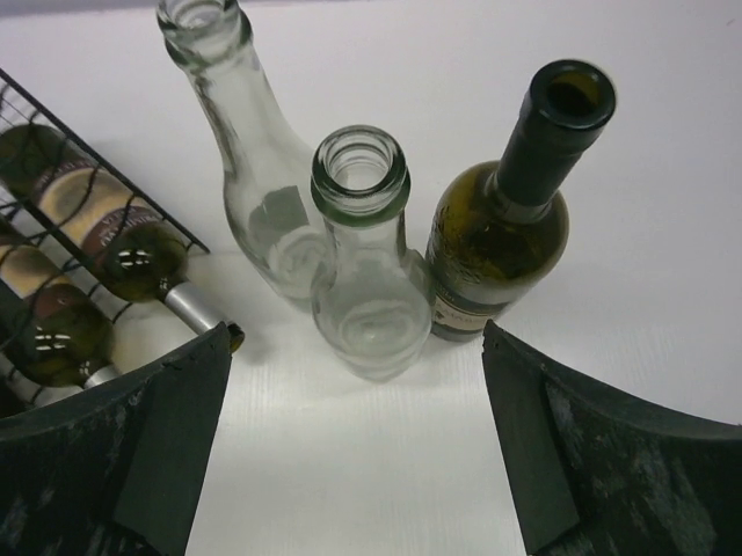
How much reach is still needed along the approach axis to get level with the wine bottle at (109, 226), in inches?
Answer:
7.6 inches
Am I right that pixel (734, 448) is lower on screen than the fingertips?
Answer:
yes
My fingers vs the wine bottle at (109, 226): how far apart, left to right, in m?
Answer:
0.210 metres left
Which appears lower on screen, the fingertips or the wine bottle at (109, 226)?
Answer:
the fingertips
